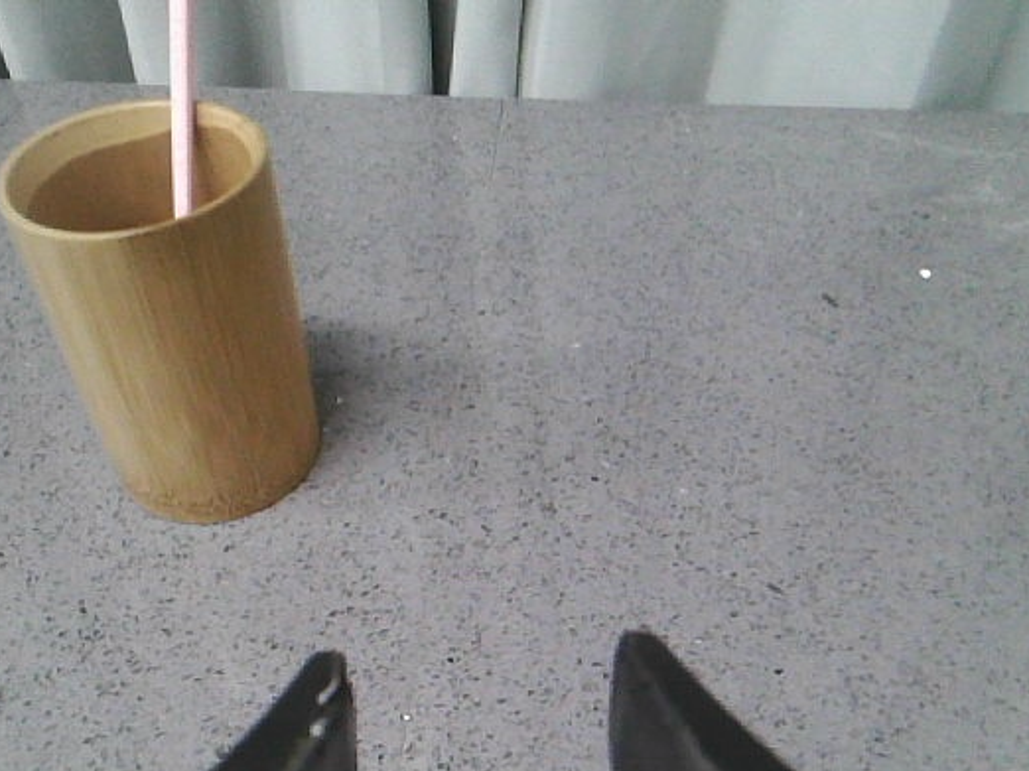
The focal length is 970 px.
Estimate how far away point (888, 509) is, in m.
0.36
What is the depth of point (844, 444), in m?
0.39
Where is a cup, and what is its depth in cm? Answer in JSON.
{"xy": [172, 314], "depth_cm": 28.9}
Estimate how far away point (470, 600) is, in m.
0.34
